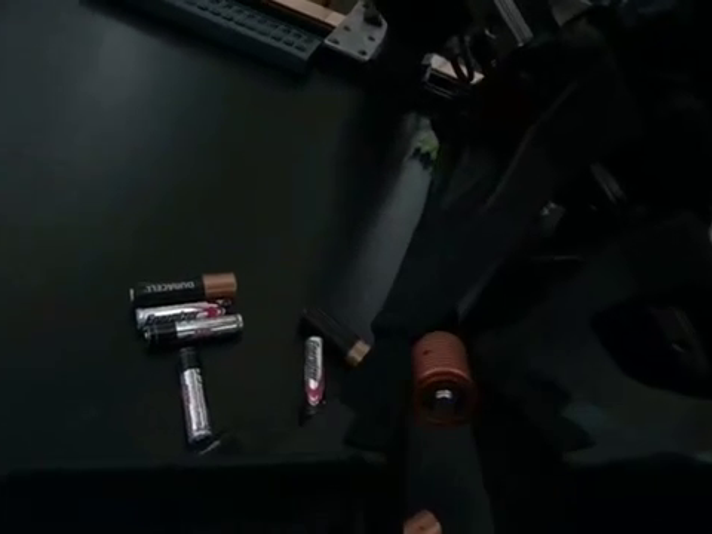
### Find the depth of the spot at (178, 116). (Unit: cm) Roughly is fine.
36 centimeters

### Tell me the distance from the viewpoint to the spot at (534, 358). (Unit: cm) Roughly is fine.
29 centimeters

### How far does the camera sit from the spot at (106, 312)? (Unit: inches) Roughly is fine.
9 inches

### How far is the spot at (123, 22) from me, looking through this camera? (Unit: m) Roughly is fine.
0.44 meters

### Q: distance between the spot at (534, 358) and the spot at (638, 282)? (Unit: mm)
183 millimeters

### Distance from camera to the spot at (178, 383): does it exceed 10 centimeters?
yes

